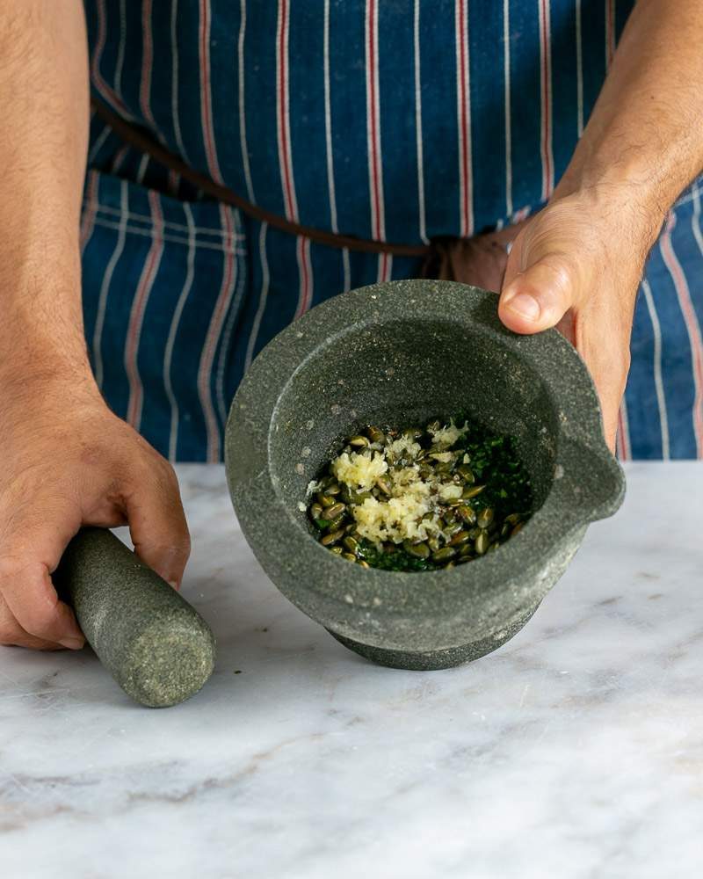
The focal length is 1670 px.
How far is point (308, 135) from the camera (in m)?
0.805
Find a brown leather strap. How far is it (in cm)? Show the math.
Location: (238, 200)
Edge pixels: (90, 103), (425, 256)
Apparent size = √((425 - 90)² + (256 - 103)²) = 368 px
Actual size ≈ 19.0 cm
Distance = focal length × actual size / apparent size = 1670 × 19.0 / 368 = 86.2 cm
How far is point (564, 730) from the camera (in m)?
0.620
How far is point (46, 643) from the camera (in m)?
0.681
